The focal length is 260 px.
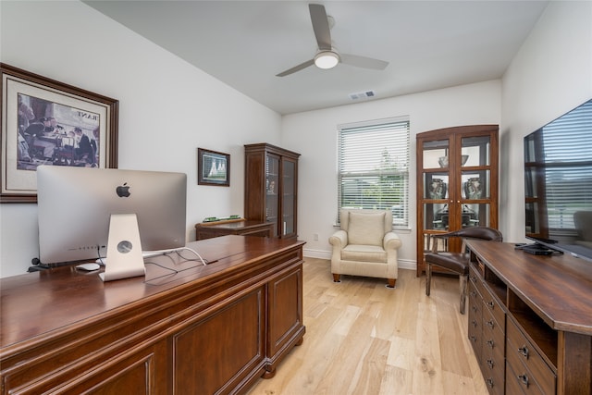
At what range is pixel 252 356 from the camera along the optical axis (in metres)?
1.53

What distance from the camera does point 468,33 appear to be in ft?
8.42

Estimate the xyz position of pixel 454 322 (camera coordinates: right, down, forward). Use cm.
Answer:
(145, 114, 238)

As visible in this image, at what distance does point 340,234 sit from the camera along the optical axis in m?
3.70

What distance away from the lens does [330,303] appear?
280cm

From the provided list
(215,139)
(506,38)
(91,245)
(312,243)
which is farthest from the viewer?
(312,243)

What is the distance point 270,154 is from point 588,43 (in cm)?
330

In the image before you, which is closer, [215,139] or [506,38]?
[506,38]

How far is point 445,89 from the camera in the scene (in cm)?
384

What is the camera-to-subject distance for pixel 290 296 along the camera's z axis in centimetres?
187

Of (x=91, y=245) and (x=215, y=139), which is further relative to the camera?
(x=215, y=139)

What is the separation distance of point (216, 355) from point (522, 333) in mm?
1356

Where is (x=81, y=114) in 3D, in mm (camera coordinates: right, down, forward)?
(-1760, -684, 2139)

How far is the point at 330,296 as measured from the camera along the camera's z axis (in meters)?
3.01

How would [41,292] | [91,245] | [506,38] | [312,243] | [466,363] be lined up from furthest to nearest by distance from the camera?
[312,243], [506,38], [466,363], [91,245], [41,292]

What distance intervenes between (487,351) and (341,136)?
370 centimetres

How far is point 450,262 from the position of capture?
8.82 feet

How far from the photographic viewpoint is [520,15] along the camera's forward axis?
2295 mm

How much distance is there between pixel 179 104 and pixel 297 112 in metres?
2.43

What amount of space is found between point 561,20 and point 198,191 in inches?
148

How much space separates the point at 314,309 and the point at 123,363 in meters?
2.06

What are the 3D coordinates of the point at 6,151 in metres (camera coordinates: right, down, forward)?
(-1.94, -0.31, 1.74)

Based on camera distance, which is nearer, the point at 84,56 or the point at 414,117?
the point at 84,56
